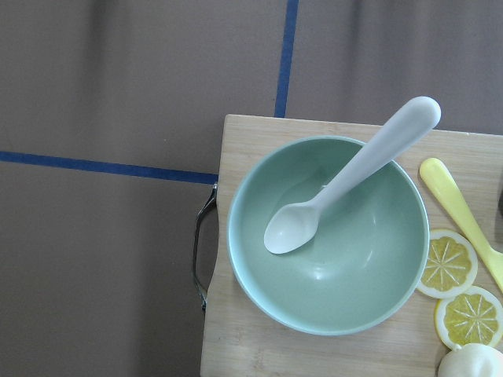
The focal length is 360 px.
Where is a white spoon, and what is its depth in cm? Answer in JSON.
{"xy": [292, 227], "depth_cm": 28.5}
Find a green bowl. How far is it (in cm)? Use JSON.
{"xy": [344, 282], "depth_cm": 28.2}
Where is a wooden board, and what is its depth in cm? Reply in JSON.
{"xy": [245, 343], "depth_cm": 32.1}
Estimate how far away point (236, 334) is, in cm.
32.1
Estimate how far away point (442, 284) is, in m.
0.310
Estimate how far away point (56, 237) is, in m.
0.352
